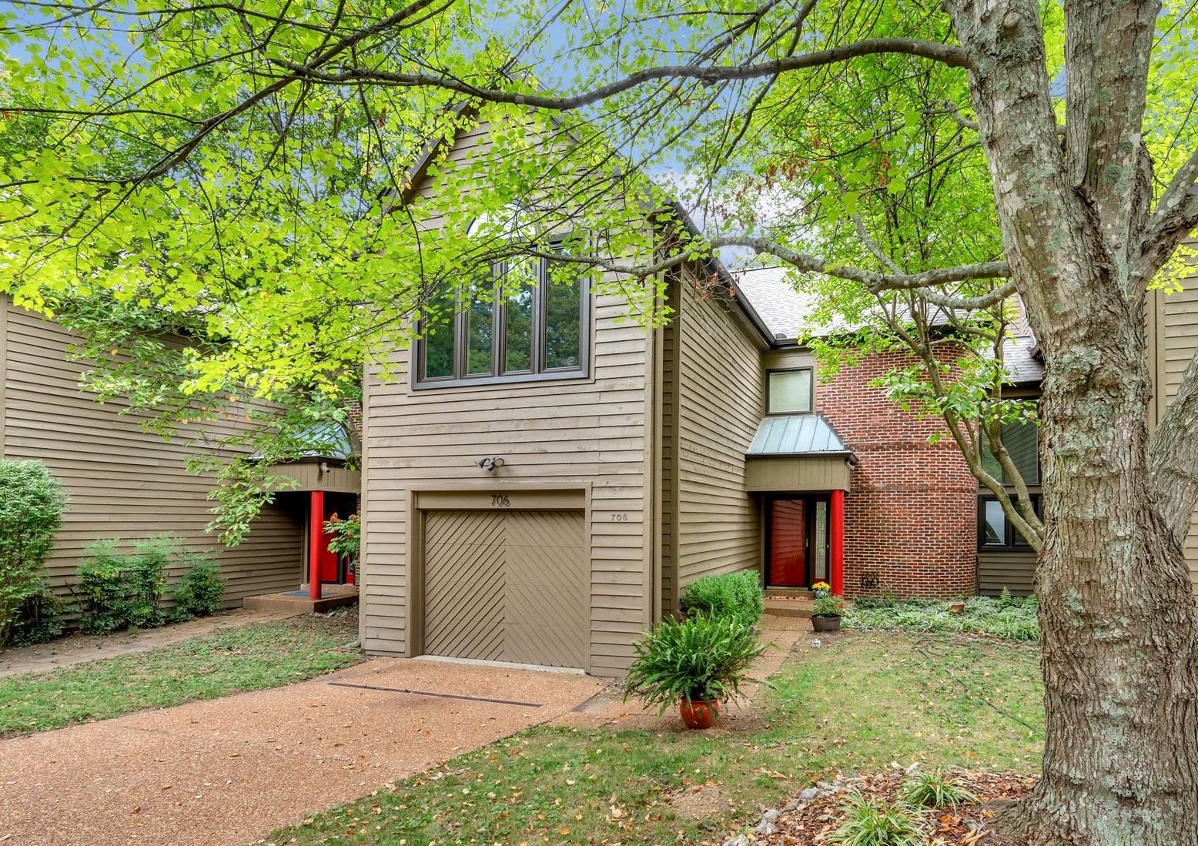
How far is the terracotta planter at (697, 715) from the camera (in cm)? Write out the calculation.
Endpoints: (679, 708), (720, 708)
True span: about 34.8 cm
Span in the image = 720 - 679 = 41 px
Focal length: about 760 px
Depth = focal length * true span / span in the image = 760 * 34.8 / 41 = 645.1 cm
